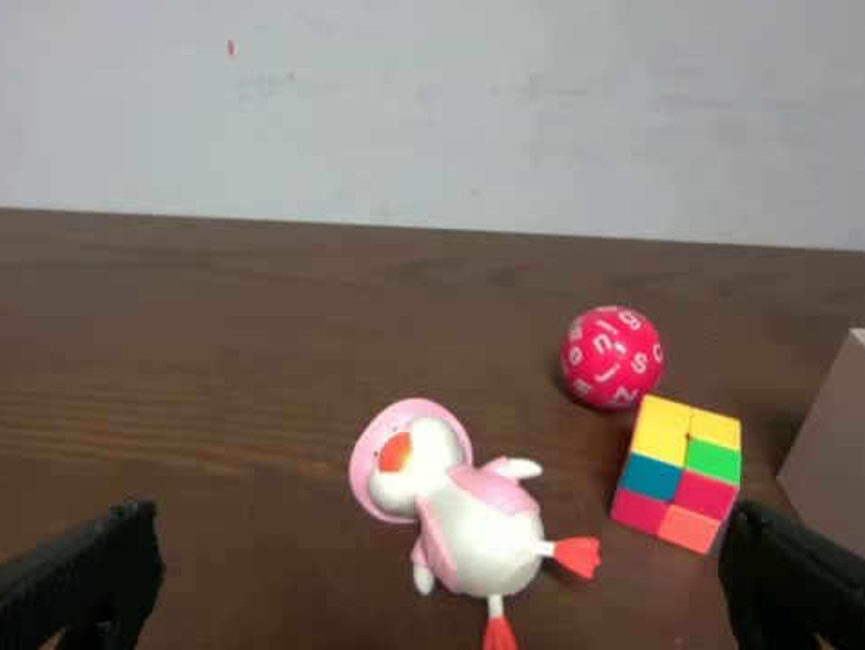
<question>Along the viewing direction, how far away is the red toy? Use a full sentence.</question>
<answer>From where the picture was taken, the red toy is about 13.6 inches away.</answer>
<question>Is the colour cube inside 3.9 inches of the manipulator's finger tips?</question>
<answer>no</answer>
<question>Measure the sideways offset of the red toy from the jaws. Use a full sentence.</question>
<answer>With respect to the gripper tips, the lateral displacement of the red toy is 4.1 inches to the right.</answer>
